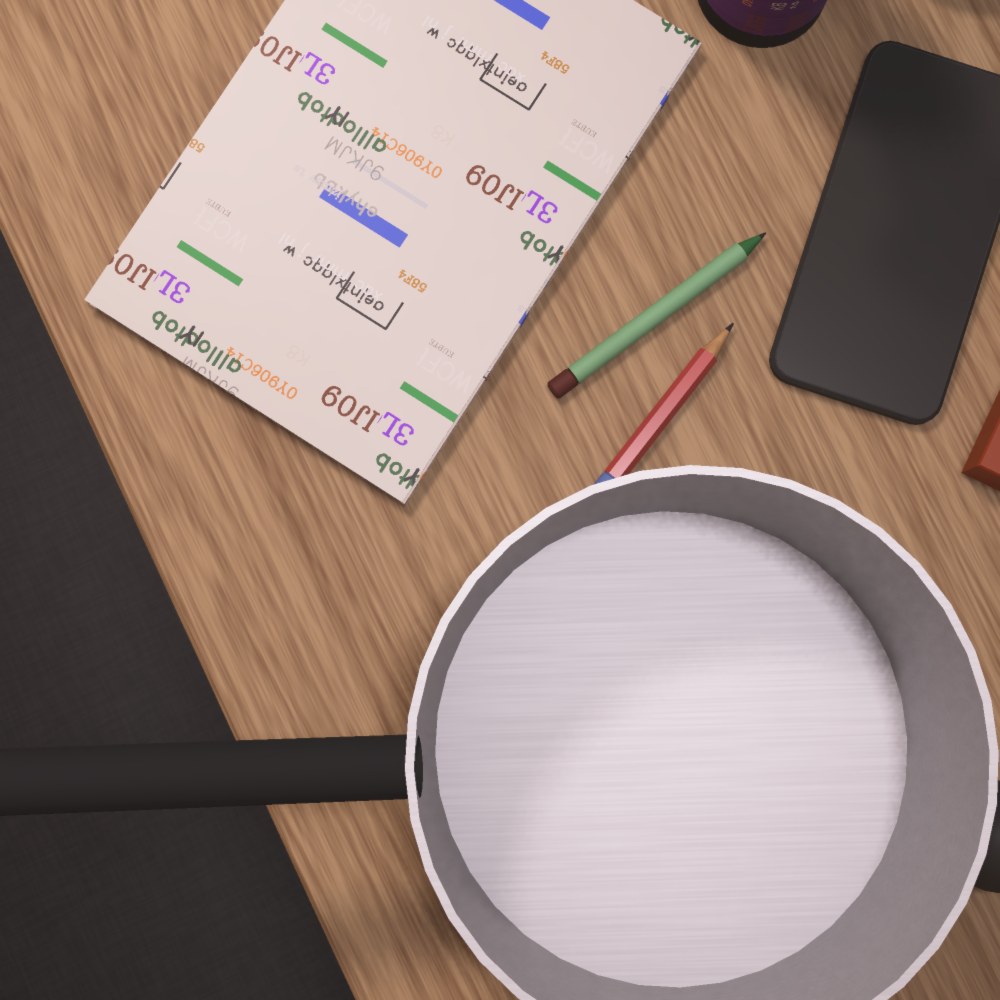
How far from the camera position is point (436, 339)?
72.6cm

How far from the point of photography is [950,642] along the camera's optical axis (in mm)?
622

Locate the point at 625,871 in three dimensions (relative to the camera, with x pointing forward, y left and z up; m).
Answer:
(0.712, -0.050, -0.147)

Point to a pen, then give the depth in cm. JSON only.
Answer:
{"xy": [652, 316], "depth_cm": 72.9}

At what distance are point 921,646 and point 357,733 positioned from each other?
224mm

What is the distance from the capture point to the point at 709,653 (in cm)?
72.0

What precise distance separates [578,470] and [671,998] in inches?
8.25

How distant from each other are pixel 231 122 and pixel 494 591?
21.9 cm

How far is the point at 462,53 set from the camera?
737mm

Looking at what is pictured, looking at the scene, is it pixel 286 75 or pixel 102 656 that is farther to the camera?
pixel 102 656

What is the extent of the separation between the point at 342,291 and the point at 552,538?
0.434 ft

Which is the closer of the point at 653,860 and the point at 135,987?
the point at 653,860

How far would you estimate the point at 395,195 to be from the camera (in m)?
0.732

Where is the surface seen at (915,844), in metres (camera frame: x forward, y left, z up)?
(0.676, -0.156, -0.129)

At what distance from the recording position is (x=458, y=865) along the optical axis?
683mm

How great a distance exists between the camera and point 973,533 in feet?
2.390

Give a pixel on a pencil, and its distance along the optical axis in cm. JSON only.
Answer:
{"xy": [665, 409], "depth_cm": 72.5}

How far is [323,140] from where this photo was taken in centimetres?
73.4
